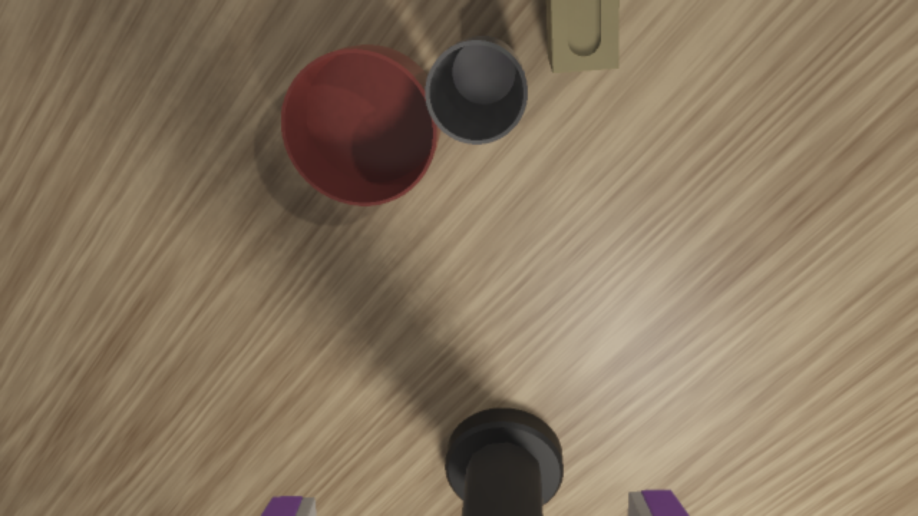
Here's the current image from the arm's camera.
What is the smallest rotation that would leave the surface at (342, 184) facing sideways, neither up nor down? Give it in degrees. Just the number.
3
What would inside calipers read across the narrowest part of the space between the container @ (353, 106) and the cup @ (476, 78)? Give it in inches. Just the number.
0.2
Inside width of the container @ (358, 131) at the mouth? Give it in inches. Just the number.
3.4
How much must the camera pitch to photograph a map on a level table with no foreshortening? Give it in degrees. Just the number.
24
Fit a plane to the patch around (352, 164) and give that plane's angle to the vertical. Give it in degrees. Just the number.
90
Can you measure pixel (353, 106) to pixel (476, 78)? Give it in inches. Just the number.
3.1
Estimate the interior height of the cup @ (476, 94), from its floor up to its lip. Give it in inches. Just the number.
3.0
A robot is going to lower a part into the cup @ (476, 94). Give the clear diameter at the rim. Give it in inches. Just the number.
1.9
